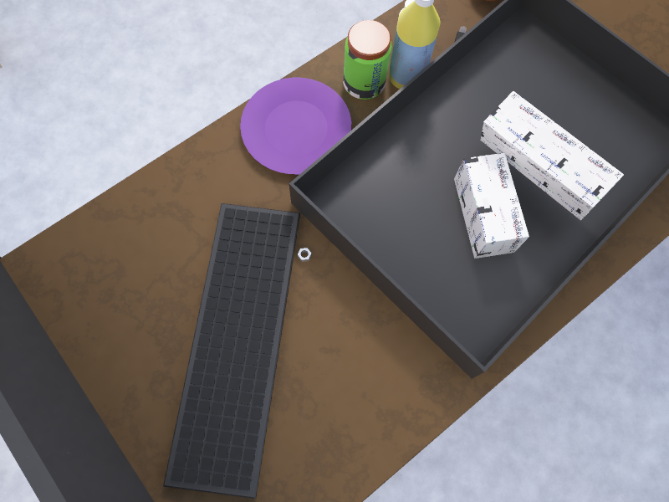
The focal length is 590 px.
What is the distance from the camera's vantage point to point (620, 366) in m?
1.81

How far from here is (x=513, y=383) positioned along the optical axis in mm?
1785

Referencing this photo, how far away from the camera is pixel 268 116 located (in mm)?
1030

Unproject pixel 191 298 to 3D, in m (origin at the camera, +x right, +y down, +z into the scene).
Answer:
(-0.223, 0.074, 0.924)

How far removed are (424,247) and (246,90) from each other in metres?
1.36

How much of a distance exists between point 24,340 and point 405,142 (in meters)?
0.66

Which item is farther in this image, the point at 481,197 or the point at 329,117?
the point at 329,117

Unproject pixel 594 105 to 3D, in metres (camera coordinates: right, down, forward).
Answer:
(0.465, -0.261, 1.054)

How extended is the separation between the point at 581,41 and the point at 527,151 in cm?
34.6

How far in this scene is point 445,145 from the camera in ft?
3.35

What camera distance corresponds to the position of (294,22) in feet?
7.25

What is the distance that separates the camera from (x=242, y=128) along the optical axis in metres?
1.01

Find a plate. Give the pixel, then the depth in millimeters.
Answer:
(293, 123), 1027 millimeters

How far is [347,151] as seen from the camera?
38.86 inches

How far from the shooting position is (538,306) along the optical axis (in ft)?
2.86

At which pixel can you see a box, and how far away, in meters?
(490, 206), 0.903 meters

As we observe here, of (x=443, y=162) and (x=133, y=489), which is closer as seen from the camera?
(x=133, y=489)

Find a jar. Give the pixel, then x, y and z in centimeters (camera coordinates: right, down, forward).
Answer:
(366, 59), at (5.2, -30.6, 94.5)

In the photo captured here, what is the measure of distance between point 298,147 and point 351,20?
1397 millimetres

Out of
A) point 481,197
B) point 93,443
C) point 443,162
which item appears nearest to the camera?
point 93,443
